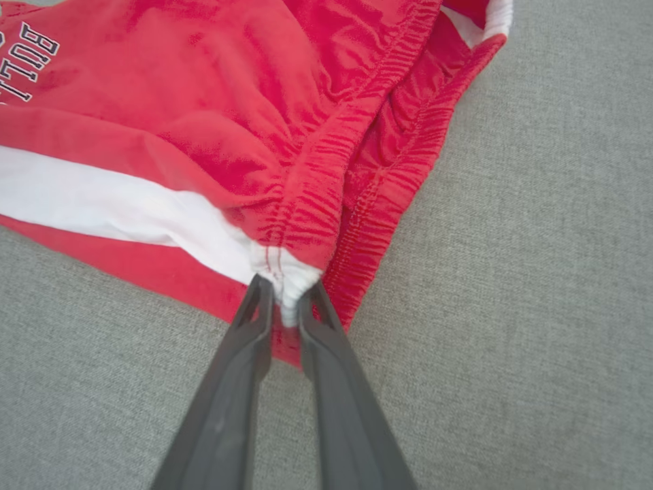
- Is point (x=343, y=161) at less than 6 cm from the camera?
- no
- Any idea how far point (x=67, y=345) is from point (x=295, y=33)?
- 16.9 cm
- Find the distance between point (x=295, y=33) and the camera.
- 15.4 cm
